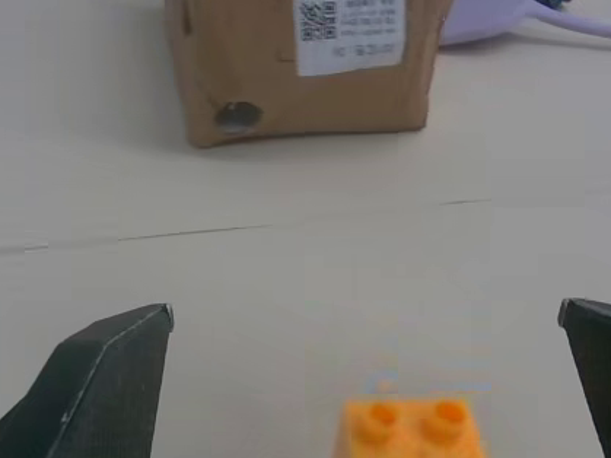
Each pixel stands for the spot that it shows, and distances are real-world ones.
* **direct distance point 344,63–point 137,317:** 222 mm
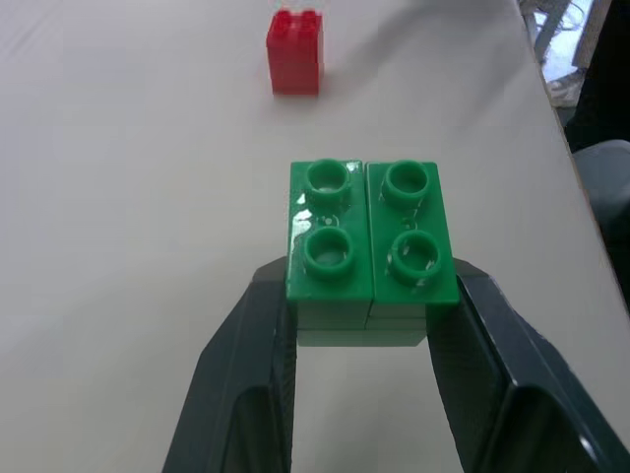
* **direct distance point 436,236–point 360,85:** 201 mm
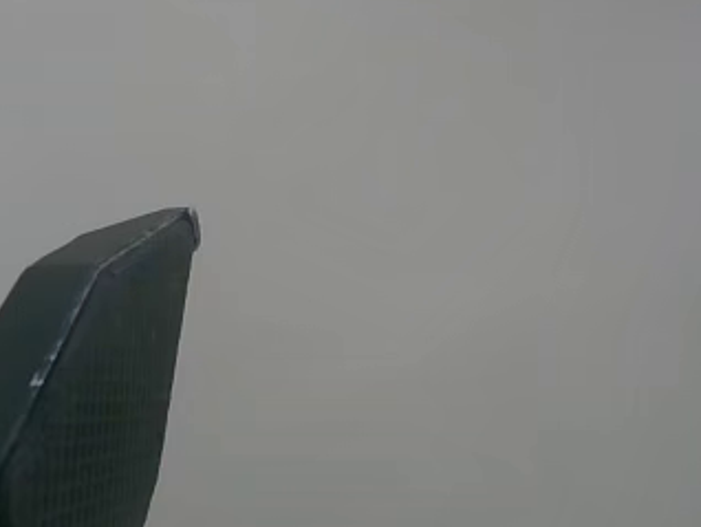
* **direct distance point 157,256–point 144,356:** 11 mm
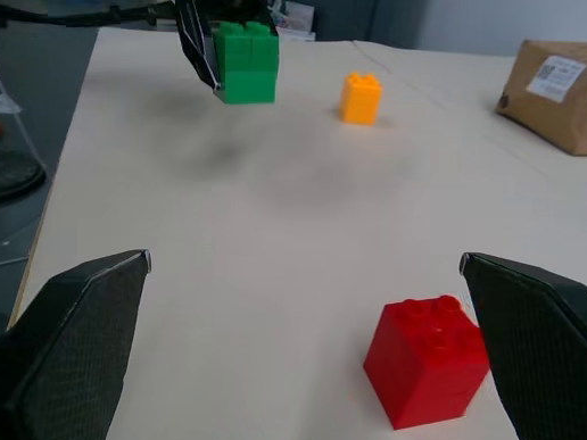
* **direct distance point 112,155–point 97,125:** 54 mm
